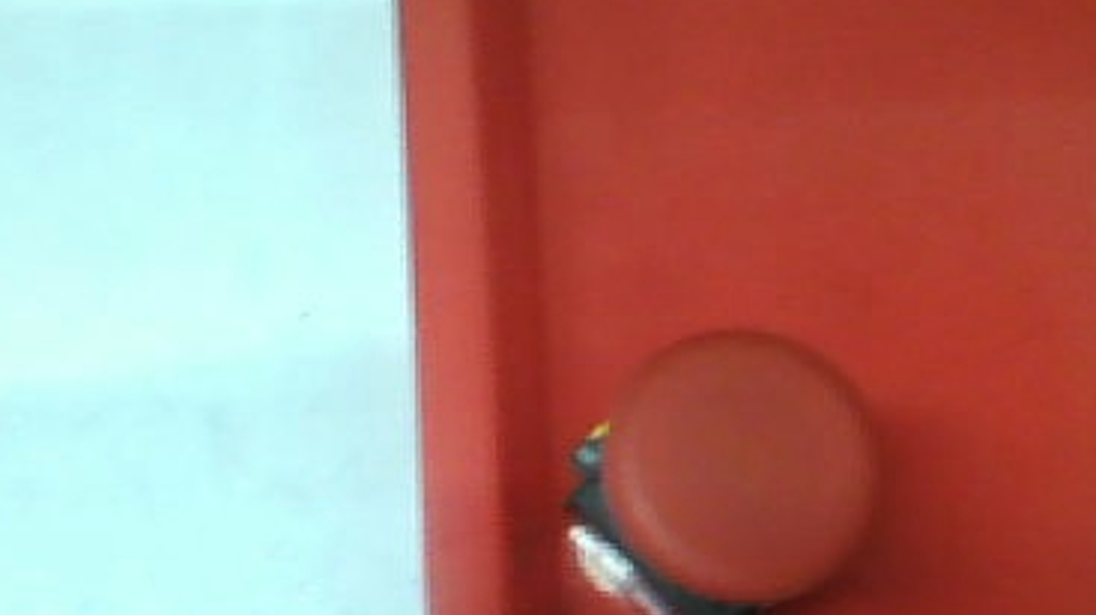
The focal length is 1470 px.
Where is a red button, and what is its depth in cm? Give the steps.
Pixel: (739, 452)
Edge pixels: (604, 467), (873, 467)
Size in the image = 873 - 604 = 269 px
Real size: about 3.6 cm
Distance from the camera = focal length * real size / size in the image = 1470 * 3.6 / 269 = 19.7 cm
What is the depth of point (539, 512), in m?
0.258
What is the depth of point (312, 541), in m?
0.273
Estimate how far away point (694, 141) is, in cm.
28.6
